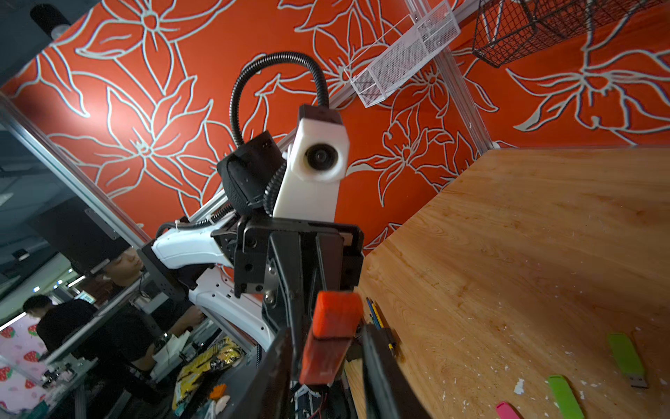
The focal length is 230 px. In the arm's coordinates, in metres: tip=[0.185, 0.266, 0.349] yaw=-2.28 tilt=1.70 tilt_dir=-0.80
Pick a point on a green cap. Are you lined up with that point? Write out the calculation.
Green cap: at (566, 397)
Where the gripper would land, going straight down: (331, 340)
Error right in the image ~ 0.101 m
Error up in the image ~ 0.122 m (as if seen from straight overhead; perspective puts the point's pixel below the landing spot)
Image right, in the arm's axes = (cos(yaw), sin(yaw)) = (cos(-2.28), sin(-2.28)) = (-0.651, -0.759)
Image up, in the arm's axes = (-sin(yaw), cos(yaw)) = (0.759, -0.651)
Move = error right * image right + error up * image up = 0.101 * (-0.651, -0.759) + 0.122 * (0.759, -0.651) = (0.027, -0.156) m
Target = tip + move = (0.185, 0.266) + (0.027, -0.156) = (0.212, 0.110) m
Length of the move = sqrt(0.027**2 + (-0.156)**2) = 0.158 m
Lined up (within 0.02 m)? 0.158 >= 0.02, so no
